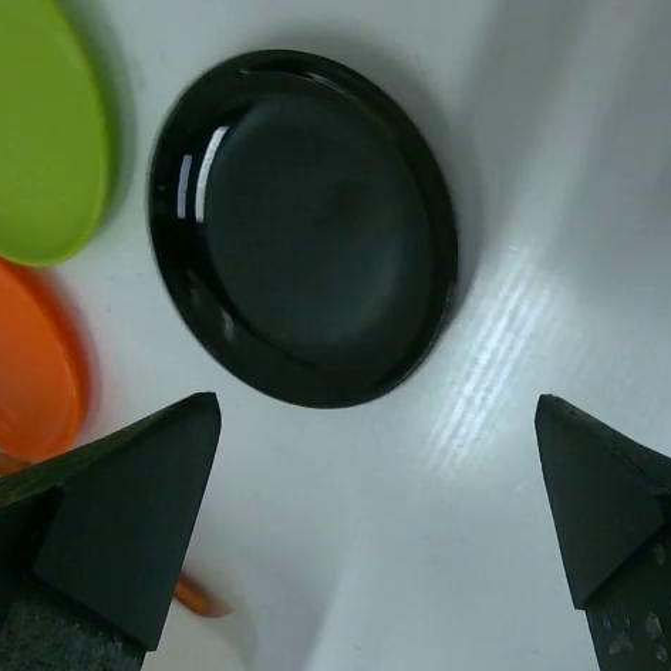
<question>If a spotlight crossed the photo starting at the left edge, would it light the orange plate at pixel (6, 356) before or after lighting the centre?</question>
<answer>before</answer>
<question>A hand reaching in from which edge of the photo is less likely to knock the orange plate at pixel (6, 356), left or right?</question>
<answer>right</answer>
